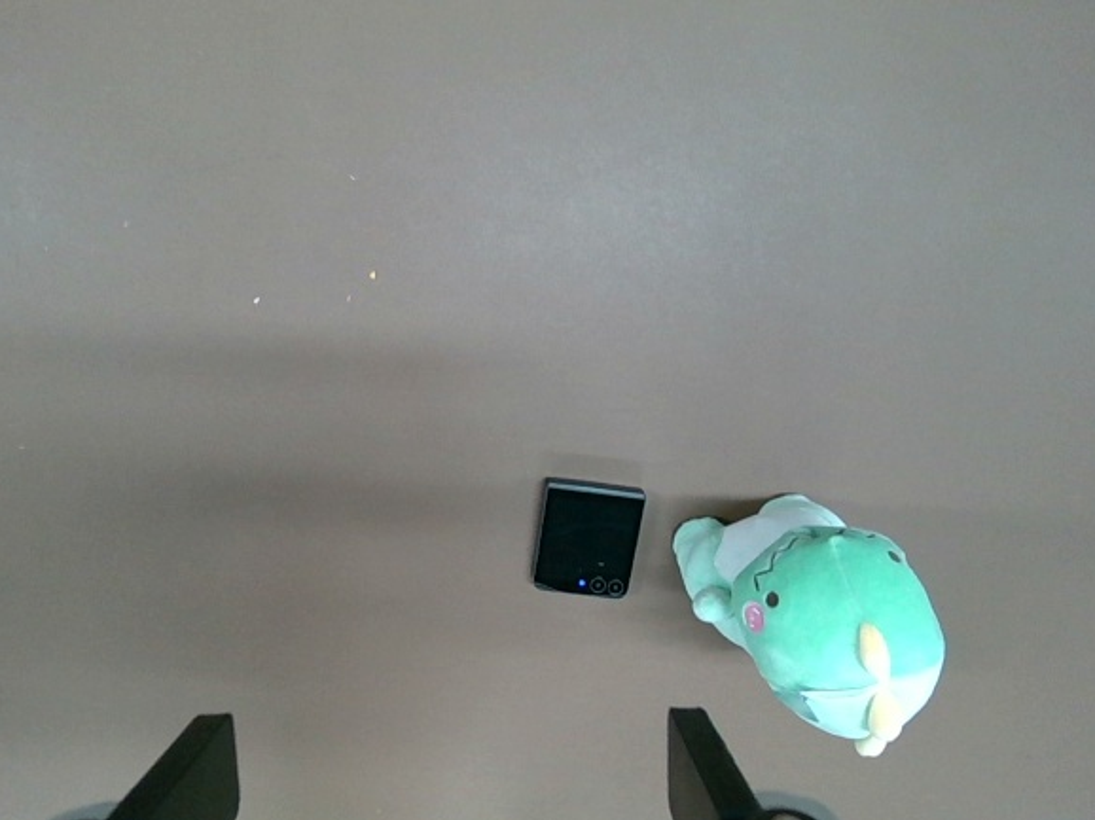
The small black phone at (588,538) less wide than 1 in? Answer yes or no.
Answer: no
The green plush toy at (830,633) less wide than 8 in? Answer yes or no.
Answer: yes
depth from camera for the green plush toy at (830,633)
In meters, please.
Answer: 0.367 m from the camera.
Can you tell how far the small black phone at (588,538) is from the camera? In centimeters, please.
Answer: That's 52.9 cm.
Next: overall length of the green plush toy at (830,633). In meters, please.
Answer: Looks like 0.154 m.
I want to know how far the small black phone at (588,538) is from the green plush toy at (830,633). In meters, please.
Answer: ~0.195 m
